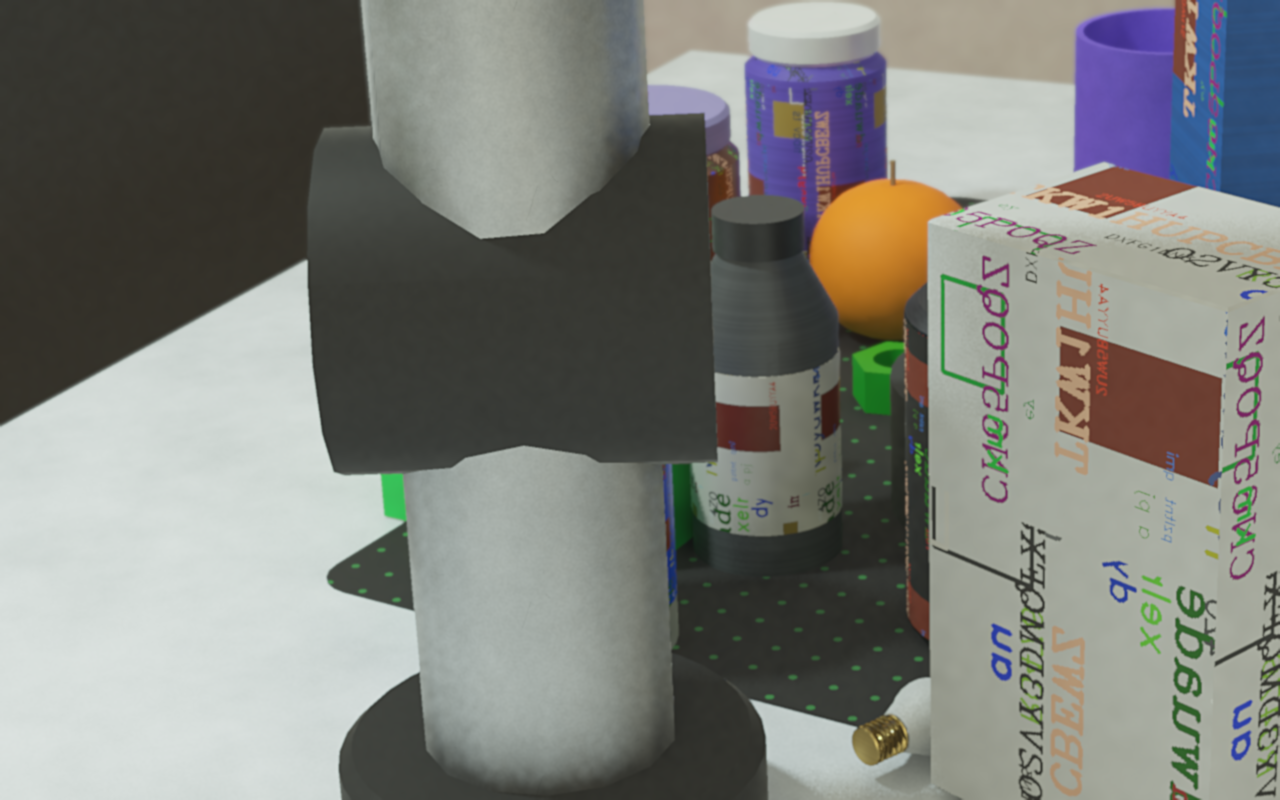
(1) If you measured from the camera, would the bottle at (770, 399) or the jar at (815, 104) be closer?
Solution: the bottle
(2) Is the gap between the camera and pixel (661, 614) smaller than 51 inches? True or false?
Solution: true
(3) Length of the straight line joining the bottle at (770, 399) and pixel (397, 592) (inches)?
Solution: 5.5 inches
(4) Estimate depth: pixel (1183, 455). (in inches)
Solution: 25.4 inches
(5) Which is closer to the camera if you compare pixel (707, 285) and pixel (1142, 128)?
Solution: pixel (707, 285)
(6) Camera distance of pixel (551, 516) (inches)?
Solution: 26.2 inches
(7) Does the gap between the lens and pixel (1012, 653) exceed 13 inches? True or false?
Solution: true
